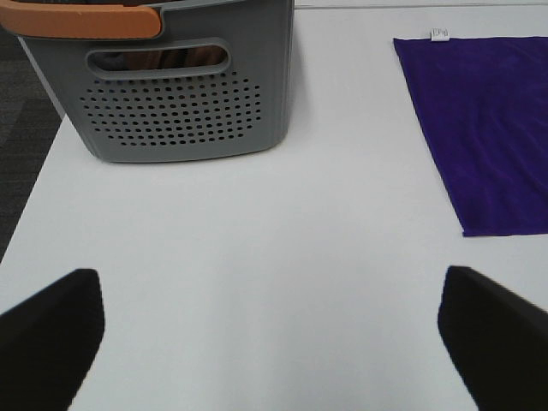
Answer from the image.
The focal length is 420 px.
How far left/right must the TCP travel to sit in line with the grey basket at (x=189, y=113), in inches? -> Left 3.0 in
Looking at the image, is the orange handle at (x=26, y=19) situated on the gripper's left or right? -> Left
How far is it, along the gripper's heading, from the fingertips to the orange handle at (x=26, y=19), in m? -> 0.249 m
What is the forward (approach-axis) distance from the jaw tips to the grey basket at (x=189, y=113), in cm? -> 31.2 cm
